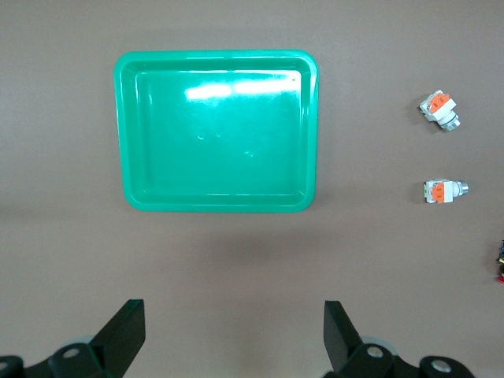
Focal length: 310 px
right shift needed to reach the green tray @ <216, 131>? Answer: No
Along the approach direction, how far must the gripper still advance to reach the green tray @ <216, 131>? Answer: 15.0in
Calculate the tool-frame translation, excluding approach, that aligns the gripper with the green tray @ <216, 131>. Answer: Left 2.2in and up 5.4in
